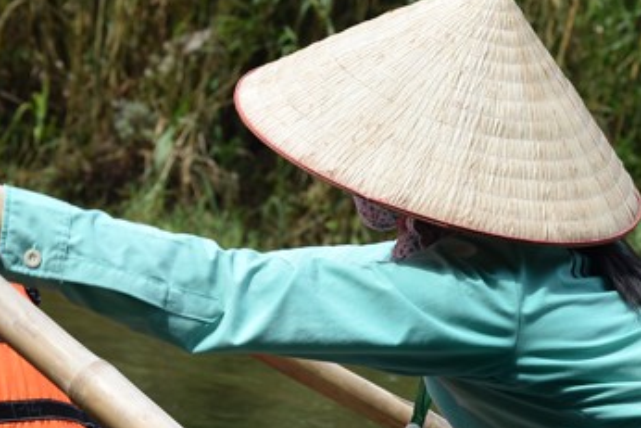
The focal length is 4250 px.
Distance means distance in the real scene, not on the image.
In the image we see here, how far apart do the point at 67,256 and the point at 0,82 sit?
10520 mm

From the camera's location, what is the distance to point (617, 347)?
496 centimetres

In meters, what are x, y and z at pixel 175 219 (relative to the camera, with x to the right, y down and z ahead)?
(-0.49, 0.02, 14.33)

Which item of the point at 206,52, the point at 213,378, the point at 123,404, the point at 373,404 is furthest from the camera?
the point at 206,52

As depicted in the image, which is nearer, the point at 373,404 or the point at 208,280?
the point at 208,280

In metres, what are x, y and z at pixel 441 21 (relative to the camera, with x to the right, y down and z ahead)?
(0.15, -0.24, 5.23)

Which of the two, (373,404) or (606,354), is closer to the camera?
(606,354)

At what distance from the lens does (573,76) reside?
594 inches

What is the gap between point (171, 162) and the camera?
1447cm

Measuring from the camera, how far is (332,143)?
5063mm

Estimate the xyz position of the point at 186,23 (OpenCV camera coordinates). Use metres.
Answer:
(-0.47, -0.66, 14.73)

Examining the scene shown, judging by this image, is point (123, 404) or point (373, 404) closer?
point (123, 404)

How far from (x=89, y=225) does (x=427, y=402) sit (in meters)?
1.31

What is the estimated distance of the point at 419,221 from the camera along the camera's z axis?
5089 mm

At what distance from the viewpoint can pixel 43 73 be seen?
49.5ft

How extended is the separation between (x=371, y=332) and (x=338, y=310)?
0.05 meters

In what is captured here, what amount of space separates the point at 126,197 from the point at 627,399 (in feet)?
32.2

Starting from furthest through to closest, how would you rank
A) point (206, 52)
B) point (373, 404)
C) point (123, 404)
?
point (206, 52), point (373, 404), point (123, 404)

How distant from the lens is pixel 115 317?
4.78 metres

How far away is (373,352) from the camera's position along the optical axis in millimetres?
4799

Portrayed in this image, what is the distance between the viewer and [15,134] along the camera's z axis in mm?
15034

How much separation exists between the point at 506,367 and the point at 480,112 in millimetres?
346

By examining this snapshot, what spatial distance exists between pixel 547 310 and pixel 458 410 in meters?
0.49
